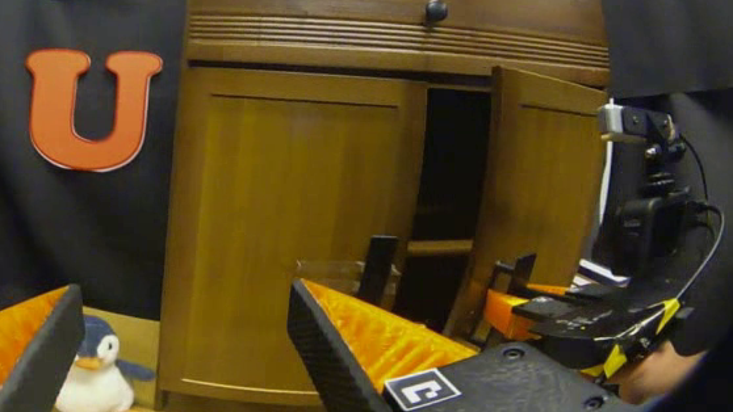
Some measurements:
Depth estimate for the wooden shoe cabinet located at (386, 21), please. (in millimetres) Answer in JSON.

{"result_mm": 410}

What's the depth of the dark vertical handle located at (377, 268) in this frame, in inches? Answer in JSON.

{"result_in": 18.2}

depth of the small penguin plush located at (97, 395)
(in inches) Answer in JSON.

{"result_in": 16.3}

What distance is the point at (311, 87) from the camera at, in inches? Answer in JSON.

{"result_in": 16.0}

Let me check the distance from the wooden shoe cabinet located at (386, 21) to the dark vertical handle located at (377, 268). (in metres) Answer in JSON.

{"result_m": 0.297}

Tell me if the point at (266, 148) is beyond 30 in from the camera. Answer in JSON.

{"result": false}

